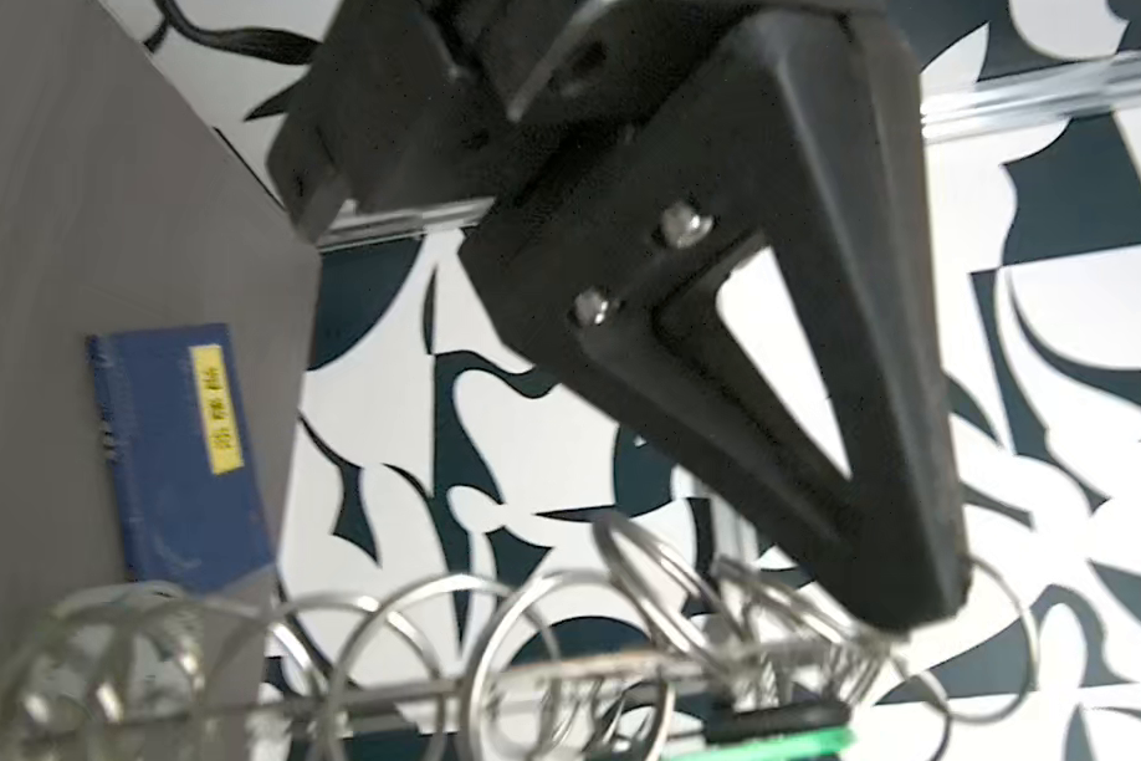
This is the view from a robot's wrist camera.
Operator: The blue book at (164, 376) length in centimetres?
Robot: 18.2cm
Operator: How far is the blue book at (164, 376) from me, looking through this camera in centimetres?
Robot: 60.1cm
